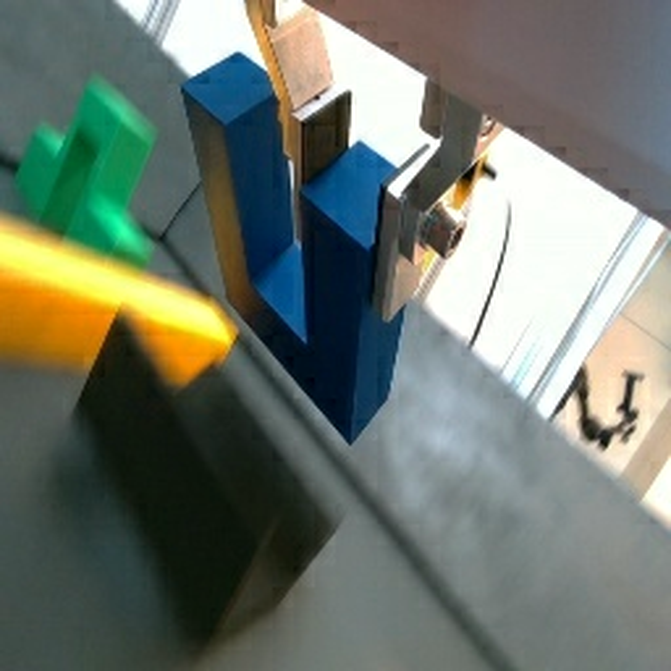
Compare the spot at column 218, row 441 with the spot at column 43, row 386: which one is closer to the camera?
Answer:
spot at column 43, row 386
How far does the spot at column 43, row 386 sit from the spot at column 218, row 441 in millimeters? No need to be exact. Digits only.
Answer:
94
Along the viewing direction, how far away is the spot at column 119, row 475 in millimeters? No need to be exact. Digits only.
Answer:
193
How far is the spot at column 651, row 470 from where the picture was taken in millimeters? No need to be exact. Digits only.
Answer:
2565
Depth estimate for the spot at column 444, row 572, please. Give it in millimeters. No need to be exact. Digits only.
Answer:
346
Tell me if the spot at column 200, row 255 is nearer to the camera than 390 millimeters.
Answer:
no
